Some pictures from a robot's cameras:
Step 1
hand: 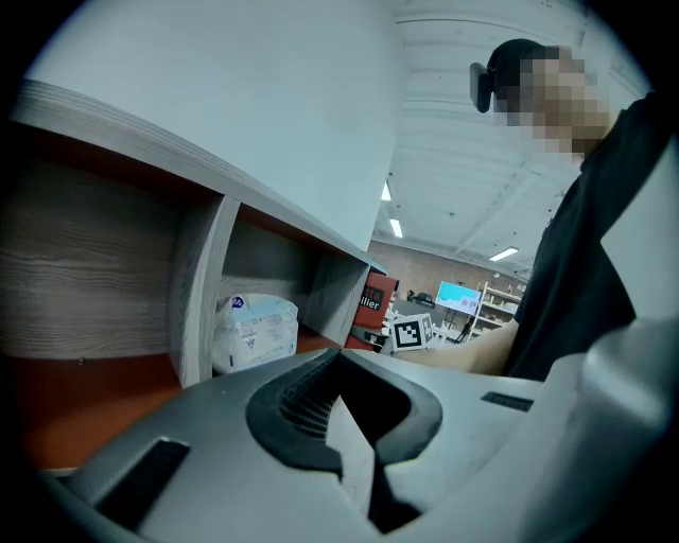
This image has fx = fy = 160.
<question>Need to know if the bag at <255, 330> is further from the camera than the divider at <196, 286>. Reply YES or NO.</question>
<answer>YES</answer>
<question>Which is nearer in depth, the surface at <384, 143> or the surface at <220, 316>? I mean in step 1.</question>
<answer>Should be the surface at <220, 316>.</answer>
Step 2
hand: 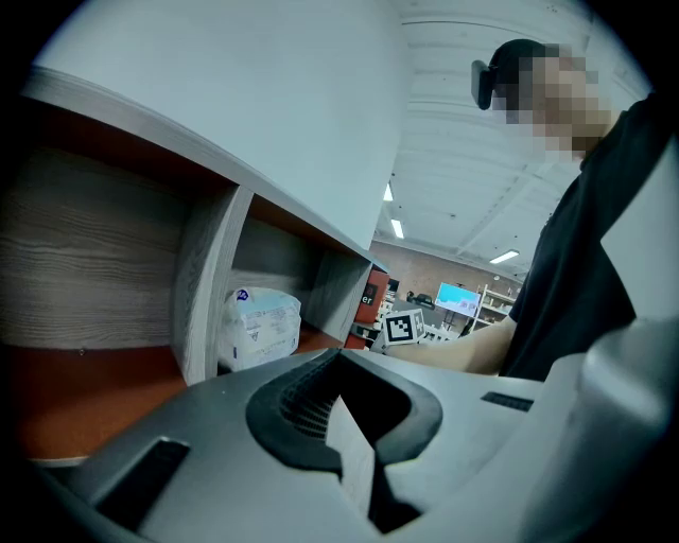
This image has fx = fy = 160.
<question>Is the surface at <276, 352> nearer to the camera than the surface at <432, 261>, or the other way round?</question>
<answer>The surface at <276, 352> is nearer.</answer>
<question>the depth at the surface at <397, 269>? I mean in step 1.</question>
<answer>That's 465.2 cm.</answer>
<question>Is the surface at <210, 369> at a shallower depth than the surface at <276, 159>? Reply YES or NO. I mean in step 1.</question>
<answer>YES</answer>
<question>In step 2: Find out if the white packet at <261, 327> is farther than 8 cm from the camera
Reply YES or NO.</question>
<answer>YES</answer>
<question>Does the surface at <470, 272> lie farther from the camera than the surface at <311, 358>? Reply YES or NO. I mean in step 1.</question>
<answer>YES</answer>
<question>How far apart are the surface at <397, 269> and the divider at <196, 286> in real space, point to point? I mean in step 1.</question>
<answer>It's about 491.5 cm.</answer>
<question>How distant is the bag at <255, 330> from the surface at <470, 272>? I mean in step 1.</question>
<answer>approx 545.2 cm</answer>
